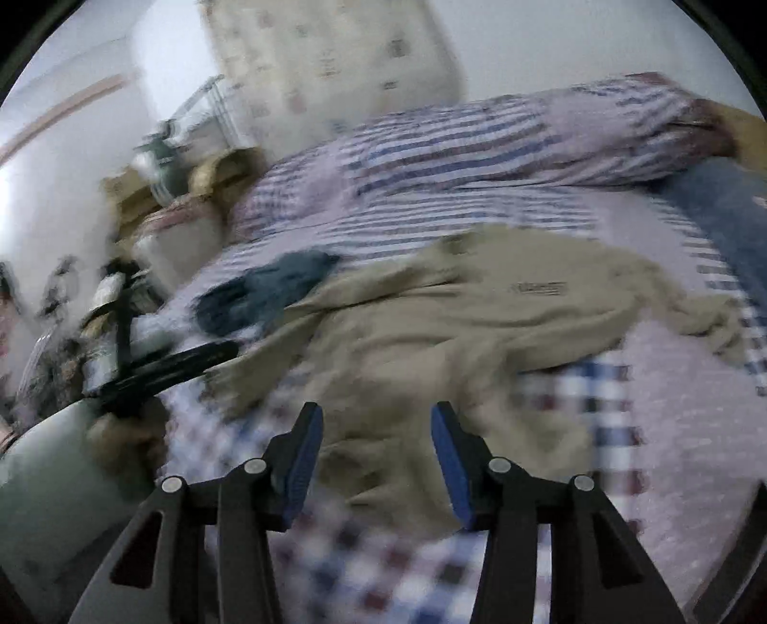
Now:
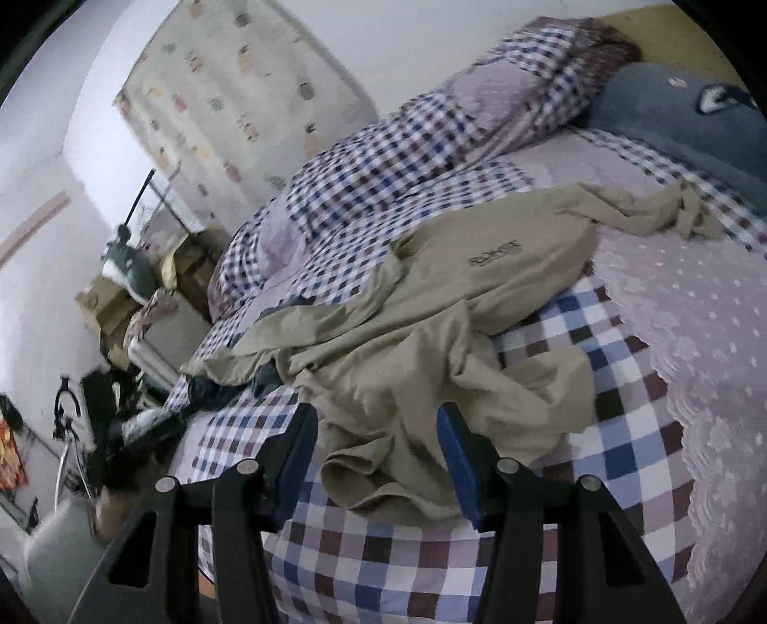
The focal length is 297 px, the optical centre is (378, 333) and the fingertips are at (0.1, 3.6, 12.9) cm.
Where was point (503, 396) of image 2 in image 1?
[513, 443]
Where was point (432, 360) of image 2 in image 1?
[455, 380]
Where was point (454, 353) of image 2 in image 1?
[476, 378]
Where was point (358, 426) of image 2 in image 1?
[363, 420]
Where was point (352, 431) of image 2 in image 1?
[356, 423]
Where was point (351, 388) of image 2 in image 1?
[364, 374]
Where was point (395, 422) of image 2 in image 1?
[402, 426]
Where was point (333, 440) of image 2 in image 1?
[337, 427]
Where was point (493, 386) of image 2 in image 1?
[506, 430]
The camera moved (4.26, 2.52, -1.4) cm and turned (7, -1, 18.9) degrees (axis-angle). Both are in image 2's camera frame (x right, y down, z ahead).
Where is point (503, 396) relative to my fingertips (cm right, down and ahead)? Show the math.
In image 1: (513, 443)
Lens distortion: too large to triangulate
Estimated depth ≈ 20.3 cm
Right of the camera ≈ 9.3 cm
Down from the camera ≈ 4.7 cm
From the fingertips = (right, down, depth) - fingertips = (9.3, 4.7, 20.3) - (0.1, 3.6, 12.9) = (9.2, 1.1, 7.4) cm
Would the fingertips close on that exact spot? no
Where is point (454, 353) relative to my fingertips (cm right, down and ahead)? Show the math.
In image 1: (476, 378)
Lens distortion: too large to triangulate
Estimated depth ≈ 26.7 cm
Right of the camera ≈ 7.0 cm
Down from the camera ≈ 1.8 cm
From the fingertips = (right, down, depth) - fingertips = (7.0, 1.8, 26.7) - (0.1, 3.6, 12.9) = (6.9, -1.8, 13.8) cm
Would the fingertips close on that exact spot? no
